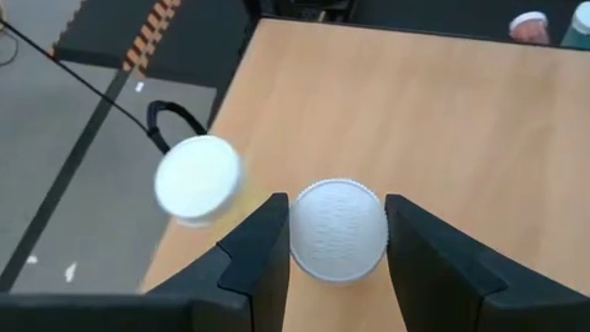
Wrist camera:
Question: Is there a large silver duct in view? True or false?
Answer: False

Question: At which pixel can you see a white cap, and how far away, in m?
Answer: (337, 230), 0.096 m

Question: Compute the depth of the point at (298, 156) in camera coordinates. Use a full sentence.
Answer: Seen from the camera, the point at (298, 156) lies at a depth of 0.183 m.

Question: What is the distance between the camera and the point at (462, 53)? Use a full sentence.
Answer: The point at (462, 53) sits 0.184 m from the camera.

